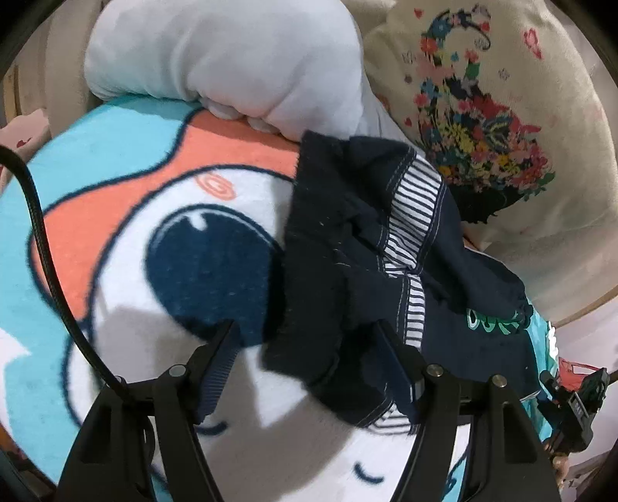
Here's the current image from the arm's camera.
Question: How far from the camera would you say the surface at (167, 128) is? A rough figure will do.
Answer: approx. 7 inches

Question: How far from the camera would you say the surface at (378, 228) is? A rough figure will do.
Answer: approx. 6 inches

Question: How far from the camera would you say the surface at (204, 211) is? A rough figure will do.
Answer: approx. 6 inches

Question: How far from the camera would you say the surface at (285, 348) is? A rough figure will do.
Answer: approx. 5 inches

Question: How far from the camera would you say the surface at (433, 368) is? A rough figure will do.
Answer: approx. 3 inches

